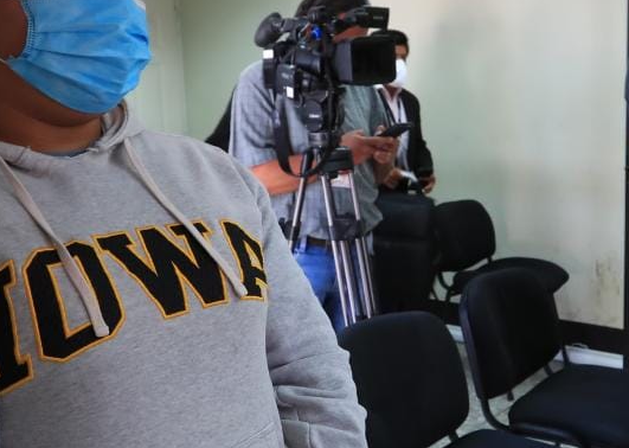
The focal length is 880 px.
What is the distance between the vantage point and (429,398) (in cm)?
217

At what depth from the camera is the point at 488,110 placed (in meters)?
4.91

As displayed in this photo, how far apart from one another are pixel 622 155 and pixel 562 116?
15.7 inches

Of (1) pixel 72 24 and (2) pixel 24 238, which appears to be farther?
(1) pixel 72 24

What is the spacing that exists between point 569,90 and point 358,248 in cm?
227

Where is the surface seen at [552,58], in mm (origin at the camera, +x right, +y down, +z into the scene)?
(1229, -840, 4614)

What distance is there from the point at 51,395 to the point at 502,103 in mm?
4367

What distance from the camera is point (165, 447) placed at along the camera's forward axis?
79 cm

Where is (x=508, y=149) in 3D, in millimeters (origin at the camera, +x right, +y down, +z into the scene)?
(1065, -395, 4854)

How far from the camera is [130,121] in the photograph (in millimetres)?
991

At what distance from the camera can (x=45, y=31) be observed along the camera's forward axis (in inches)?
35.9

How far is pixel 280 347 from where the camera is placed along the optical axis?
102cm

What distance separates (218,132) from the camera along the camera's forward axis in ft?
10.6

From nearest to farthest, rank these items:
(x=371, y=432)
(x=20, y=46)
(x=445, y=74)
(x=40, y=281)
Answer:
(x=40, y=281) → (x=20, y=46) → (x=371, y=432) → (x=445, y=74)

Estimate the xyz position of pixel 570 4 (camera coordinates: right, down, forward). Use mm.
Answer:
(1285, -1090, 4516)

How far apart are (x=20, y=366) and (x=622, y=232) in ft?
13.6

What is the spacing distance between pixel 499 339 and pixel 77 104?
1.74 metres

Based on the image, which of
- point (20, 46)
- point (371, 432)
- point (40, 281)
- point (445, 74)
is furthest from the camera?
point (445, 74)

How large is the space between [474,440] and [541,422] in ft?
0.79

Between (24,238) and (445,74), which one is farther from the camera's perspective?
(445,74)

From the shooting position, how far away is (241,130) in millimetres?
2755

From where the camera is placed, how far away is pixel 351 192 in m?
2.66
